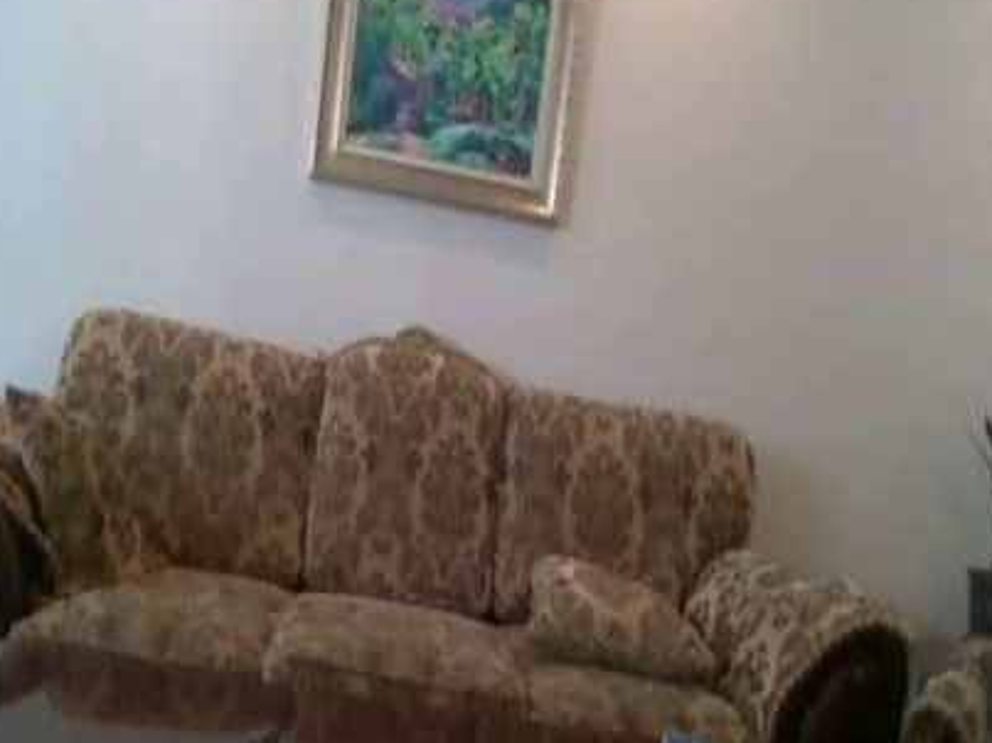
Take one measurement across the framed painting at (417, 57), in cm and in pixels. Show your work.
True span ≈ 78.8 cm
Edges: (328, 48), (573, 73)
Apparent span = √((573 - 328)² + (73 - 48)²) = 246 px
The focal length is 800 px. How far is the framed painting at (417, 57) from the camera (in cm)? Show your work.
Depth = focal length · true span / apparent span = 800 · 78.8 / 246 = 256.3 cm
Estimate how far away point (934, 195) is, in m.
2.65
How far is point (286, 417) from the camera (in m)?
2.33
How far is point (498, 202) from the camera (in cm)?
260.3
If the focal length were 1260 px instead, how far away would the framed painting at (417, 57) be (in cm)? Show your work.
Depth = focal length · true span / apparent span = 1260 · 78.8 / 246 = 403.6 cm
